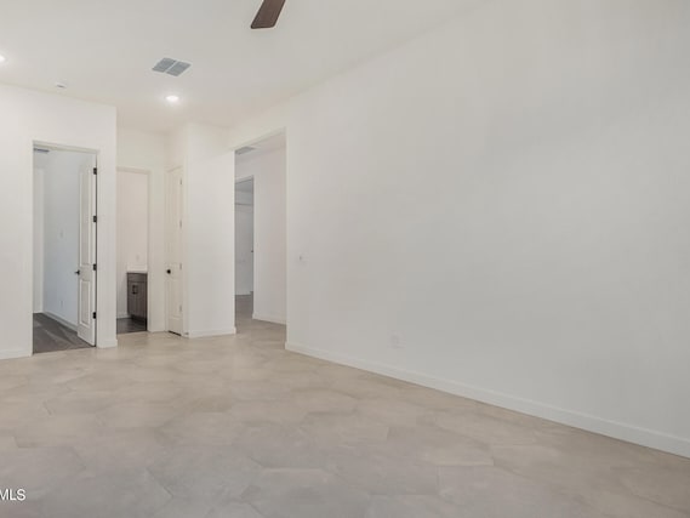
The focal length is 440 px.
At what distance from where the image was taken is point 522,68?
328 centimetres

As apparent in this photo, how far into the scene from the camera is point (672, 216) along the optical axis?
8.60ft

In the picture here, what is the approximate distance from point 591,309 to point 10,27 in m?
4.98

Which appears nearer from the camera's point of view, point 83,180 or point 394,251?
point 394,251

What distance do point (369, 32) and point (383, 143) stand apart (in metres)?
0.97

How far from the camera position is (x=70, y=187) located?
6.98 m

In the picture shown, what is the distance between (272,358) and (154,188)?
3554 millimetres

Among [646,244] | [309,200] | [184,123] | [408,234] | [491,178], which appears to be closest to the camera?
[646,244]

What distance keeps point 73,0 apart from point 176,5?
2.47 feet

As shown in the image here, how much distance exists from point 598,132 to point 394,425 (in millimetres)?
2296

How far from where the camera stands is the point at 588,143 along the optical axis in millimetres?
2929

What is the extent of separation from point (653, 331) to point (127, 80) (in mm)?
5211

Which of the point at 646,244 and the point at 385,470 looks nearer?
the point at 385,470

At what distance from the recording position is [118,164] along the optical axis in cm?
638

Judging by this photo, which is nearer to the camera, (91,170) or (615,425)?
(615,425)

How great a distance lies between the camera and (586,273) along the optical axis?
2.93 metres

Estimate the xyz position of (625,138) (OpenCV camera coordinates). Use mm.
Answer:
(1713, -736, 2787)

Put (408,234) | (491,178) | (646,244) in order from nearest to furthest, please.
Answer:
(646,244) < (491,178) < (408,234)

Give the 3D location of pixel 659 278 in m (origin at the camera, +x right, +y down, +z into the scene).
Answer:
(1.83, 0.11, 2.66)

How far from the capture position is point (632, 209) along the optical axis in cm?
276

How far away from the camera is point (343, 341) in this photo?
4.69 meters

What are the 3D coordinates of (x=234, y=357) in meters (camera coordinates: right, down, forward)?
(-1.25, 1.11, 4.95)

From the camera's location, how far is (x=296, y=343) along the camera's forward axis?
529 centimetres
